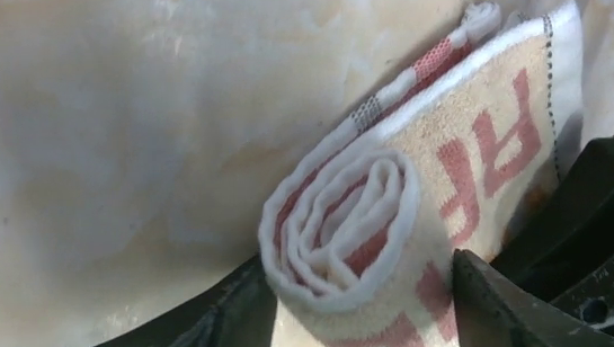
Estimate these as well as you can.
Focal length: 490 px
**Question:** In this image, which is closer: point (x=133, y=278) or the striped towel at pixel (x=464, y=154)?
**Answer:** point (x=133, y=278)

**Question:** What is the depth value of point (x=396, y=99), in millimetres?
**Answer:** 151

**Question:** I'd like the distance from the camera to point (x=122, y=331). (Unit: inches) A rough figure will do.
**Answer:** 5

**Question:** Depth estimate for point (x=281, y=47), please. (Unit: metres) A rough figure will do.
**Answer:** 0.12

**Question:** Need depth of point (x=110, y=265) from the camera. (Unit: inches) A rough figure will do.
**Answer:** 5

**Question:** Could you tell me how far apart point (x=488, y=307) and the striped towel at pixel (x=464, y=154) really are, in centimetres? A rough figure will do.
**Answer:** 7

